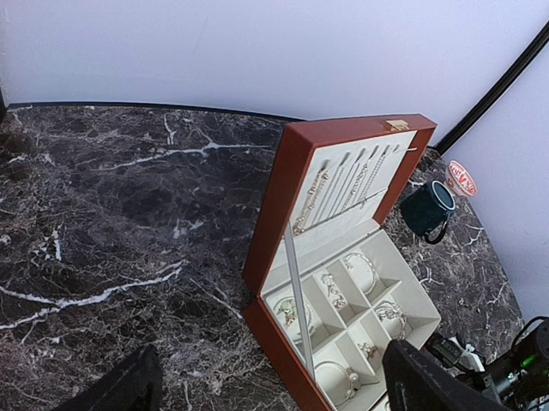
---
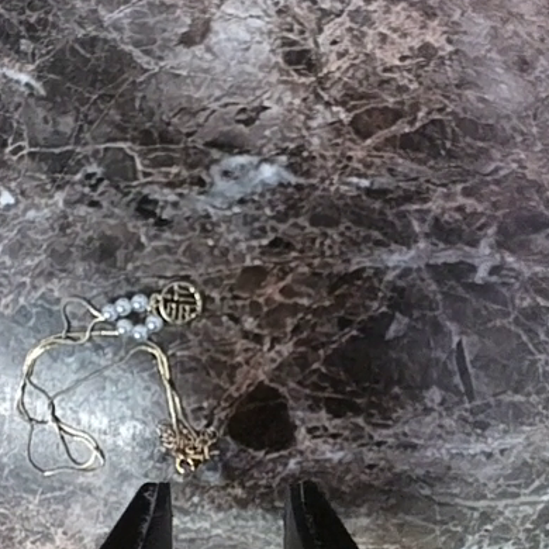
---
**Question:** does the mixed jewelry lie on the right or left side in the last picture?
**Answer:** left

